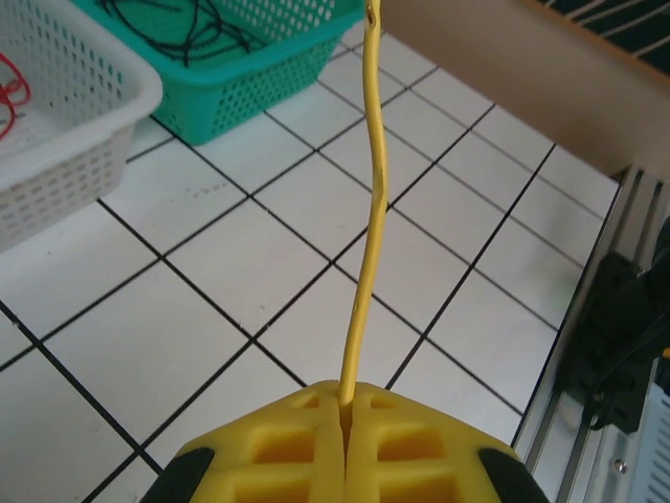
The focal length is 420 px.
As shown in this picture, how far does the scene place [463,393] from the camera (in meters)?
0.327

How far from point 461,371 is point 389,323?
0.227ft

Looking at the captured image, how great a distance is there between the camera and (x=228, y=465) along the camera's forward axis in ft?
0.197

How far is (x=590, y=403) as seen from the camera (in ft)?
1.118

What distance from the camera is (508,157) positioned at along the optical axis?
523 millimetres

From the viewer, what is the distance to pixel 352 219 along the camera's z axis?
400mm

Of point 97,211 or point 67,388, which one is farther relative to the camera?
point 97,211

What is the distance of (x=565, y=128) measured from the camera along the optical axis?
0.618 m

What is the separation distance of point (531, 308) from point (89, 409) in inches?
14.60

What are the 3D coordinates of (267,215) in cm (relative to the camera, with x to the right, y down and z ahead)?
(-6.0, -3.5, 37.8)

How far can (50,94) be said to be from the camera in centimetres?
35.6

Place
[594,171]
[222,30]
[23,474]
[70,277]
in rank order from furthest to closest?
1. [594,171]
2. [222,30]
3. [70,277]
4. [23,474]

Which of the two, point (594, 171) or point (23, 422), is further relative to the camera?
point (594, 171)

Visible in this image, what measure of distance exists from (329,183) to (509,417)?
0.864 feet

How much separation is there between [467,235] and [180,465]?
1.325 ft

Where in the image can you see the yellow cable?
[374,210]

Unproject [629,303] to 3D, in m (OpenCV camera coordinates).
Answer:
(0.250, 0.042, 0.345)

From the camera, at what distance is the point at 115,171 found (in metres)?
0.322
